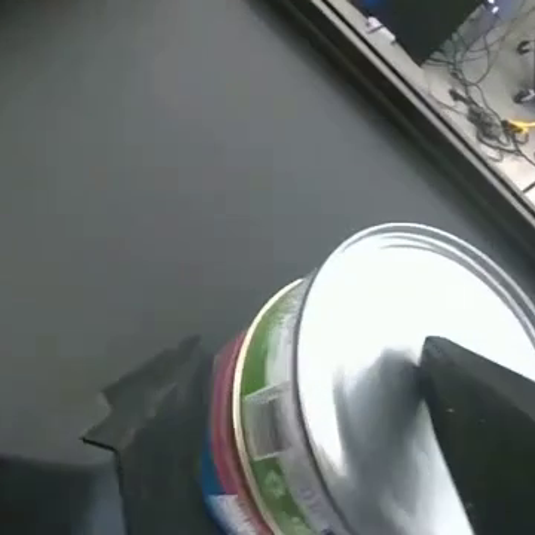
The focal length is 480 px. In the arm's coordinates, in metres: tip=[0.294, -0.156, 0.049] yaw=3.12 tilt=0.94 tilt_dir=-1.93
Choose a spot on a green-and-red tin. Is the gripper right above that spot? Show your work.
Green-and-red tin: at (393, 357)
Spot straight below the gripper: (319, 353)
Gap right in the image ≈ 0.012 m
Gap up in the image ≈ -0.003 m
Image right, in the arm's axes = (cos(yaw), sin(yaw)) = (cos(3.12), sin(3.12)) = (-1.000, 0.022)
Image up, in the arm's axes = (-sin(yaw), cos(yaw)) = (-0.022, -1.000)
Move = gap right · image right + gap up · image up = 0.012 · (-1.000, 0.022) + (-0.003) · (-0.022, -1.000) = (-0.012, 0.003) m
Target = tip + move = (0.294, -0.156) + (-0.012, 0.003) = (0.282, -0.153) m
Length of the move = √((-0.012)² + 0.003²) = 0.012 m
Lined up (within 0.02 m)? 0.012 < 0.02, so yes
